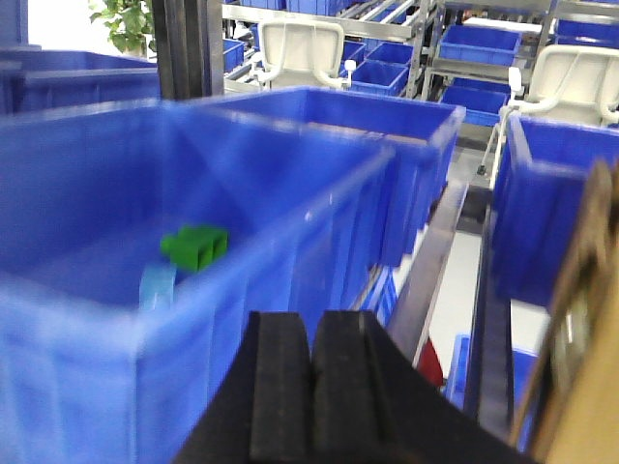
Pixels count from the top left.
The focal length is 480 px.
| the steel frame rail at (430,261) distance to camera | 63.5 centimeters |
| blue bin position in the image | (319,222) |
| distance from camera to the spot at (290,240) | 28.1 centimeters |
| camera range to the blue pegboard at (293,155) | no blue pegboard in this image |
